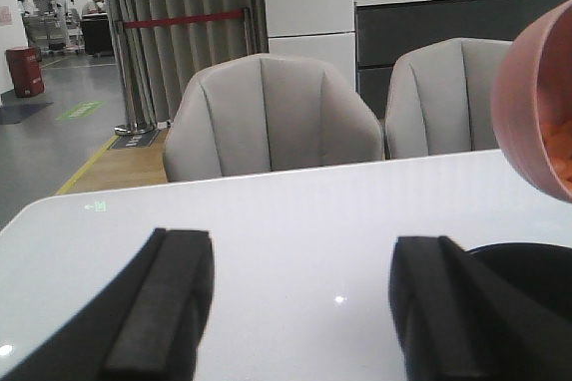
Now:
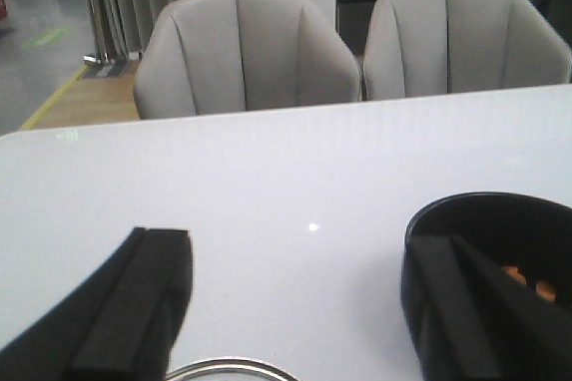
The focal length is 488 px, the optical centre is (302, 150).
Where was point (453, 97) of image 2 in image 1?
[477, 153]
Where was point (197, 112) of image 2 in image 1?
[223, 174]
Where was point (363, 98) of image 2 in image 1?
[387, 157]
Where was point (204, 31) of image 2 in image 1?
[230, 97]
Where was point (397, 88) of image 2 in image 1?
[420, 146]
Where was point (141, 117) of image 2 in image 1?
[169, 180]
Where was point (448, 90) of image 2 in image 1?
[472, 147]
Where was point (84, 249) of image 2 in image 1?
hidden
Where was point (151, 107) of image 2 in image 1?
[179, 170]
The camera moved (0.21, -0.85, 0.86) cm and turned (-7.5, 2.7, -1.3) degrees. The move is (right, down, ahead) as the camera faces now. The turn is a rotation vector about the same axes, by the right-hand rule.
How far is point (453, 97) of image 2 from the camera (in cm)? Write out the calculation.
In image 1: (477, 153)
Lens distortion: small
Corrected for the turn = (477, 153) rotated by (7.5, -2.7, 1.3) degrees = (453, 93)
Disparity in y = 93 − 97 = -4 px, too small to triangulate
Depth by eye ≈ 91.2 cm
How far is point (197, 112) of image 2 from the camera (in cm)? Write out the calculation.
In image 1: (223, 174)
Lens distortion: small
Corrected for the turn = (223, 174) rotated by (7.5, -2.7, 1.3) degrees = (199, 108)
Disparity in y = 108 − 112 = -4 px, too small to triangulate
Depth by eye ≈ 111.1 cm
